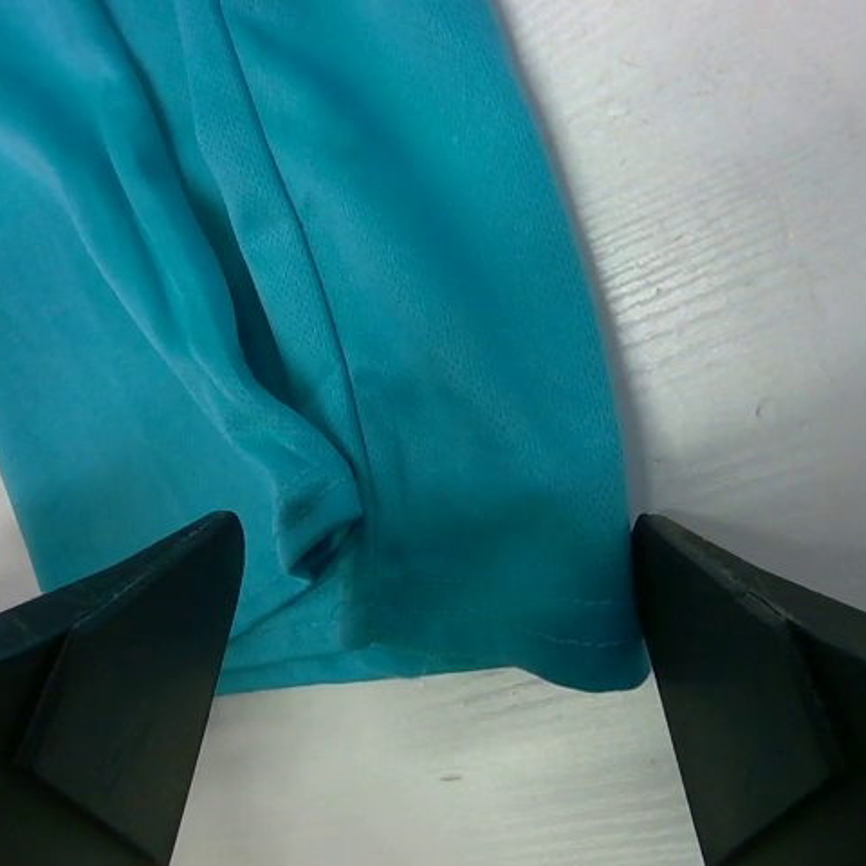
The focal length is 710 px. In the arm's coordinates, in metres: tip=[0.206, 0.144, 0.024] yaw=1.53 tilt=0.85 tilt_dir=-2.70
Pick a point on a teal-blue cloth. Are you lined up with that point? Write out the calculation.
Teal-blue cloth: at (249, 253)
Where the gripper would land if lowered straight down: (452, 505)
Offset right in the picture ≈ -0.053 m
Offset up in the picture ≈ 0.057 m
Picture right, in the arm's axes = (cos(yaw), sin(yaw)) = (cos(1.53), sin(1.53)) = (0.041, 0.999)
Picture up, in the arm's axes = (-sin(yaw), cos(yaw)) = (-0.999, 0.041)
Move = offset right * picture right + offset up * picture up = -0.053 * (0.041, 0.999) + 0.057 * (-0.999, 0.041) = (-0.059, -0.051) m
New position = tip + move = (0.206, 0.144) + (-0.059, -0.051) = (0.147, 0.093) m
Length of the move = sqrt((-0.059)^2 + (-0.051)^2) = 0.078 m
Lined up (within 0.02 m)? 0.078 >= 0.02, so no
